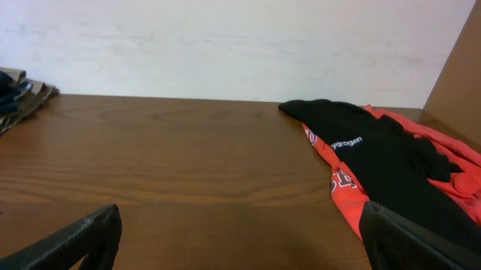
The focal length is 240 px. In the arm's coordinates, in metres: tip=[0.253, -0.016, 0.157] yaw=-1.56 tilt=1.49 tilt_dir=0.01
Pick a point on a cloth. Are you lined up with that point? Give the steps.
Cloth: at (403, 167)
Spot straight below the gripper: below the picture
Offset right in the picture ≈ 0.253 m
Offset up in the picture ≈ 0.231 m
Picture right, in the arm's axes = (cos(yaw), sin(yaw)) = (cos(-1.56), sin(-1.56)) = (0.011, -1.000)
Picture up, in the arm's axes = (-sin(yaw), cos(yaw)) = (1.000, 0.011)
Move = offset right * picture right + offset up * picture up = 0.253 * (0.011, -1.000) + 0.231 * (1.000, 0.011) = (0.234, -0.250) m
Target = tip + move = (0.253, -0.016) + (0.234, -0.250) = (0.487, -0.266) m
Distance to move = sqrt(0.234^2 + (-0.250)^2) = 0.342 m
Lined up (within 0.02 m)? 0.342 >= 0.02, so no
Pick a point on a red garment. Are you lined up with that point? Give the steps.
Red garment: at (461, 188)
Spot straight below the gripper: below the picture
Offset right in the picture ≈ 0.326 m
Offset up in the picture ≈ 0.203 m
Picture right, in the arm's axes = (cos(yaw), sin(yaw)) = (cos(-1.56), sin(-1.56)) = (0.011, -1.000)
Picture up, in the arm's axes = (-sin(yaw), cos(yaw)) = (1.000, 0.011)
Move = offset right * picture right + offset up * picture up = 0.326 * (0.011, -1.000) + 0.203 * (1.000, 0.011) = (0.207, -0.324) m
Target = tip + move = (0.253, -0.016) + (0.207, -0.324) = (0.460, -0.340) m
Distance to move = sqrt(0.207^2 + (-0.324)^2) = 0.384 m
Lined up (within 0.02 m)? 0.384 >= 0.02, so no
